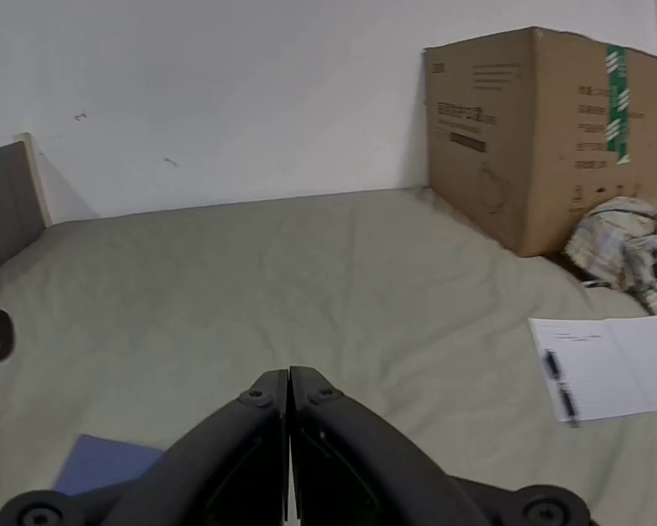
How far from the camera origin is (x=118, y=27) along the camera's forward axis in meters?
0.878

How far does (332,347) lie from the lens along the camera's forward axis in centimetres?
52.7

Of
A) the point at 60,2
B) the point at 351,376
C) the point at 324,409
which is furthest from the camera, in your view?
the point at 60,2

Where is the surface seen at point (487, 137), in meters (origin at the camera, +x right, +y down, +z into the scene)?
(0.406, -0.303, 0.806)

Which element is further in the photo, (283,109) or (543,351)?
(283,109)

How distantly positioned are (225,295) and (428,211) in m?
0.647

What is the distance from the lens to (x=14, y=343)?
49.1 cm

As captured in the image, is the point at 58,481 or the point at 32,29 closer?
the point at 58,481

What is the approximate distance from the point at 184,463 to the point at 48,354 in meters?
0.632

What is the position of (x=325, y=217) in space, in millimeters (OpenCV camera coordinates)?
(-8, -130, 1020)

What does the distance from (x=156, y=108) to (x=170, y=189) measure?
293mm

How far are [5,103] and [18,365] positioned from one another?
1179mm

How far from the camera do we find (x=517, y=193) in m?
0.726

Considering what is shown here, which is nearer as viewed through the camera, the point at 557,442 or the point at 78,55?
the point at 557,442

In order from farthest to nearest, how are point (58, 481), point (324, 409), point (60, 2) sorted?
point (60, 2) → point (58, 481) → point (324, 409)

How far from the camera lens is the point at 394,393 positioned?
442mm

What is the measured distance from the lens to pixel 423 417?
1.326ft

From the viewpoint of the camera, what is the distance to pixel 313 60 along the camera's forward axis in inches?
40.56

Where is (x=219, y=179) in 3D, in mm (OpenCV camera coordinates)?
(-380, -289, 1179)

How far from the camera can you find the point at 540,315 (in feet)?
1.806

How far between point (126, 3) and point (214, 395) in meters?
1.227

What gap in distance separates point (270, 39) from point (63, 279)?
3.089 feet

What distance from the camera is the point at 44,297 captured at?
64.3 centimetres
